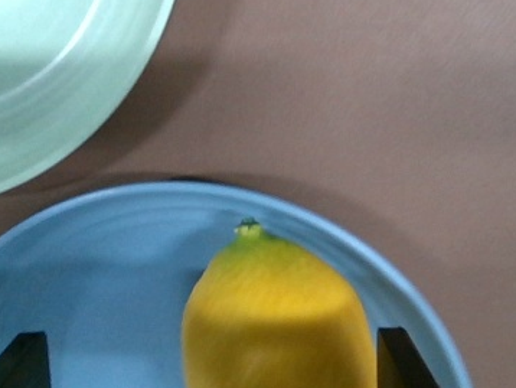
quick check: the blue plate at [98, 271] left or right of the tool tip left
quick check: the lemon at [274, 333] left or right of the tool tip right
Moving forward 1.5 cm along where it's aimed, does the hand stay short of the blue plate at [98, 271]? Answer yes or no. yes
